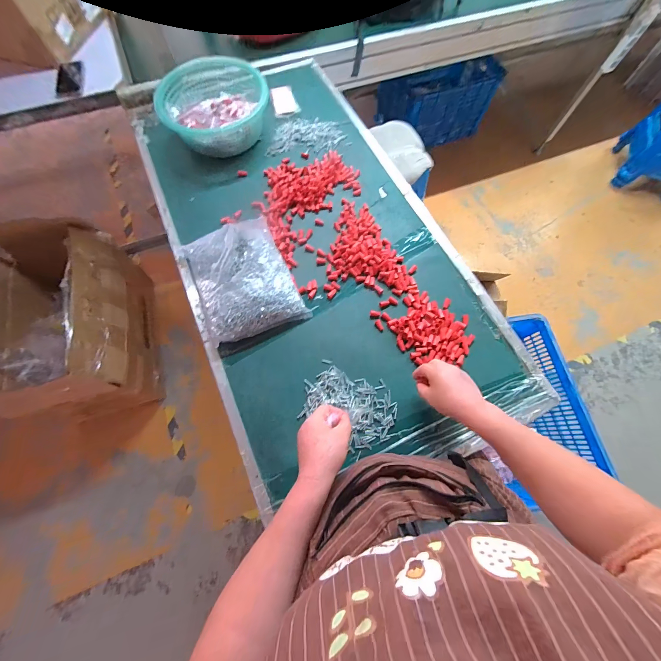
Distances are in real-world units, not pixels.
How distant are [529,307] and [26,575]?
2.410 m

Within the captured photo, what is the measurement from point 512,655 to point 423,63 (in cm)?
211.6

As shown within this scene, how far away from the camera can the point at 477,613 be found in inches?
6.63

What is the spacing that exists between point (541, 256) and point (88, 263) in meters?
2.107

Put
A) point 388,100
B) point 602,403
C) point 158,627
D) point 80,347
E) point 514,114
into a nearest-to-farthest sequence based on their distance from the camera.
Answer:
point 80,347, point 158,627, point 602,403, point 388,100, point 514,114

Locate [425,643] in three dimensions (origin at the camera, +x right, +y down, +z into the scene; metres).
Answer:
(0.051, 0.169, 0.157)

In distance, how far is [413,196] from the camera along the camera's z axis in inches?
29.37

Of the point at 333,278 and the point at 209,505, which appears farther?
the point at 209,505

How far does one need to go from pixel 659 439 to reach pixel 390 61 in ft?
7.290

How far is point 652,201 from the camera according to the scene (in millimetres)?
1815

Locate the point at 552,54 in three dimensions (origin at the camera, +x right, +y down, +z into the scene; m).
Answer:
(1.236, -1.534, 1.618)

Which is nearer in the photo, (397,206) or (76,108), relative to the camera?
(397,206)

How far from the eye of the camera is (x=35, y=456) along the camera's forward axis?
3.502 ft

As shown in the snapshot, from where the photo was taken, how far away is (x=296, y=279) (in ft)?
2.206

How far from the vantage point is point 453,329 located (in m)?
0.610

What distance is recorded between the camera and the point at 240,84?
31.96 inches

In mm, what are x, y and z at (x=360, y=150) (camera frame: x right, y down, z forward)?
(82, -497, 801)

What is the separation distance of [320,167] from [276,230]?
0.758 feet

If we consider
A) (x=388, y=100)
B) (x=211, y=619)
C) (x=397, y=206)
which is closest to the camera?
(x=211, y=619)

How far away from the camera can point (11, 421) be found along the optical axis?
3.309ft

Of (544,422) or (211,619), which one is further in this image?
(544,422)

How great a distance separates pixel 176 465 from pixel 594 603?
136.1cm

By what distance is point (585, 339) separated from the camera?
147.5cm
